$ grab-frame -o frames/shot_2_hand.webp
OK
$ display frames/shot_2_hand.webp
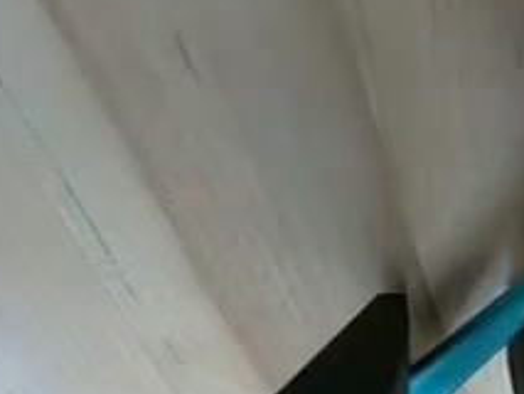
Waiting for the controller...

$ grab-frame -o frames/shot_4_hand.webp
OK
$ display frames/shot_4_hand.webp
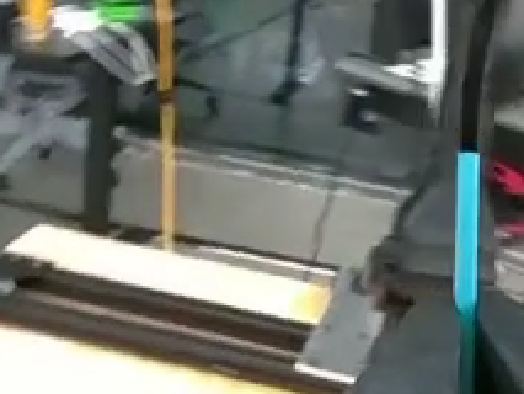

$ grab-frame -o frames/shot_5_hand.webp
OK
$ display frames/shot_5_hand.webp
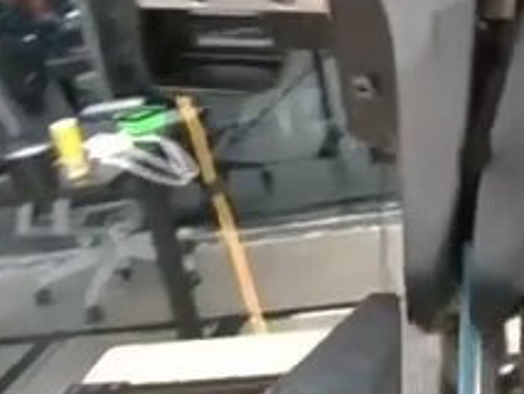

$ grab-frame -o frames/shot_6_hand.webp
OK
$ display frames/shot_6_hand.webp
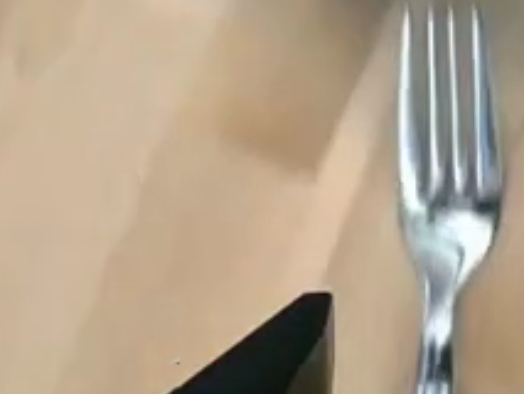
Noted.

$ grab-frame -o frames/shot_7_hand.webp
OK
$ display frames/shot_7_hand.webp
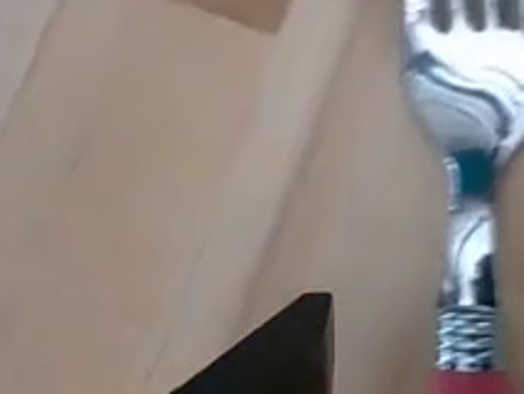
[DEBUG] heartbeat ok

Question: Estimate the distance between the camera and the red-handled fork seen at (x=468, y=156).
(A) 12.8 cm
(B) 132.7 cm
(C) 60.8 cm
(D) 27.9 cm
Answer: (A)

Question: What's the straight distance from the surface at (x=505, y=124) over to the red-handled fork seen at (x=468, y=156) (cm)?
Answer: 0.8 cm.

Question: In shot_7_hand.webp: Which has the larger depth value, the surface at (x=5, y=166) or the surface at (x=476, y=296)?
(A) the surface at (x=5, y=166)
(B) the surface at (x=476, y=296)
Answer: (A)

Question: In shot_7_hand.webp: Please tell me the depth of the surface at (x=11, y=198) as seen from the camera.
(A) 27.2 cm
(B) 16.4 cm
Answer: (B)

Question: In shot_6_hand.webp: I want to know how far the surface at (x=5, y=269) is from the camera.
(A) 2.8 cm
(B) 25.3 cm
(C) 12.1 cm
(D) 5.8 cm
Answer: (B)

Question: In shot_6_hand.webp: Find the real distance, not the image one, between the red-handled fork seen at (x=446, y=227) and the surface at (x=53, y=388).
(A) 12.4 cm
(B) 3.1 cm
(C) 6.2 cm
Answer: (A)

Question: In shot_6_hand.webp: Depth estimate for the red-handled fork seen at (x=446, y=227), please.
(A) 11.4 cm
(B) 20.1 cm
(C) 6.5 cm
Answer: (B)

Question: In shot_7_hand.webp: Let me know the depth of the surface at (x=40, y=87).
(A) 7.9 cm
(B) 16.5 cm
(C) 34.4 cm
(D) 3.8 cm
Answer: (B)

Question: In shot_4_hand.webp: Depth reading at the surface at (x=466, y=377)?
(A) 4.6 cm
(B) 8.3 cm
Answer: (B)

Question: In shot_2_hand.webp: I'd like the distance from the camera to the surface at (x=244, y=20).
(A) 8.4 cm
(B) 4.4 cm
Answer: (A)

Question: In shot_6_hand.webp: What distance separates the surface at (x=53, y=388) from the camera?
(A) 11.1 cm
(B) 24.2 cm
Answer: (B)

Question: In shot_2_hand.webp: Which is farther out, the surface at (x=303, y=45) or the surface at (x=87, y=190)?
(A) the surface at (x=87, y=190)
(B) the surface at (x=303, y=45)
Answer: (A)

